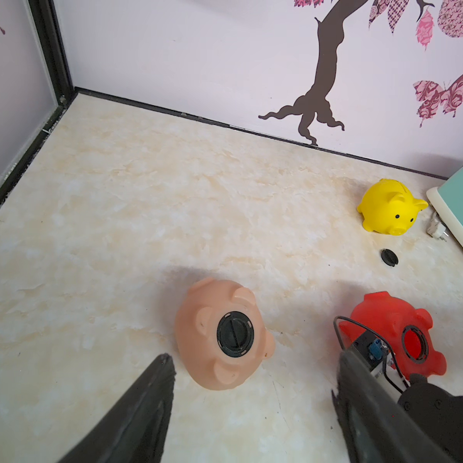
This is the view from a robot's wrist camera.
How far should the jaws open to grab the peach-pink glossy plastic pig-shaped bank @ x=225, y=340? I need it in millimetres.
97 millimetres
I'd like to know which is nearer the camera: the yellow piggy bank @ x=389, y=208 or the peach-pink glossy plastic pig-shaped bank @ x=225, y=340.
the peach-pink glossy plastic pig-shaped bank
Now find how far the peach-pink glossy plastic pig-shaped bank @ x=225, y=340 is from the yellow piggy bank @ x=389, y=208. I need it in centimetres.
41.9 centimetres
